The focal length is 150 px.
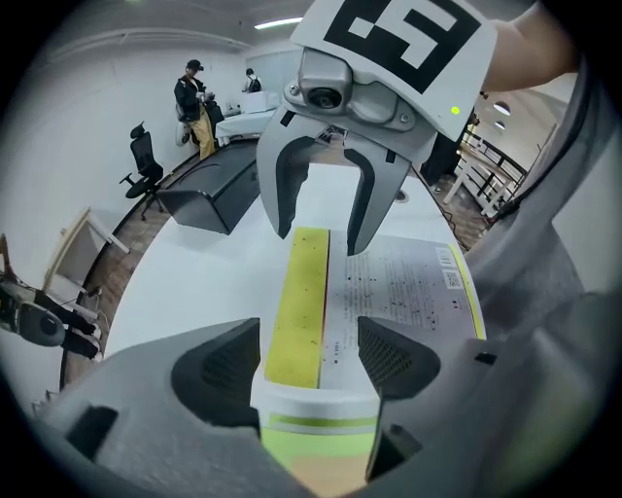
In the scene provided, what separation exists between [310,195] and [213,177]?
170mm

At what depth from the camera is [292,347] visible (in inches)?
4.83

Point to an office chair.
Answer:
[147,165]

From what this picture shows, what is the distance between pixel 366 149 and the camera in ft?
0.298

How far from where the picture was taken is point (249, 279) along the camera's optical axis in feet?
0.550

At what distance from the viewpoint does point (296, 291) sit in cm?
16.0

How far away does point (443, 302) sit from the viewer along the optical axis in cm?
14.7

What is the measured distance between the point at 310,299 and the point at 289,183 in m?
0.119

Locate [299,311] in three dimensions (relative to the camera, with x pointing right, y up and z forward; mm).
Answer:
(-12, -68, 146)

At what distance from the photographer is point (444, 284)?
161mm

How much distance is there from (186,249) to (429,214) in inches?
17.77

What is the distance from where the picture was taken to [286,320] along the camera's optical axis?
0.140 metres

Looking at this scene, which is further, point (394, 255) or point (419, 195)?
point (419, 195)

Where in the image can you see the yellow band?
(296,302)

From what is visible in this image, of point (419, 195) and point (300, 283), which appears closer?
point (300, 283)

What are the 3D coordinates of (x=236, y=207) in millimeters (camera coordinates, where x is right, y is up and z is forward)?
(-118, 62, 216)

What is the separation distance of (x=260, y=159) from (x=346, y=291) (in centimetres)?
15.6

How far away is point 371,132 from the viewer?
0.275 ft

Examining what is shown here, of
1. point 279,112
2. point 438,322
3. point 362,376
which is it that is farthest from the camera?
point 438,322
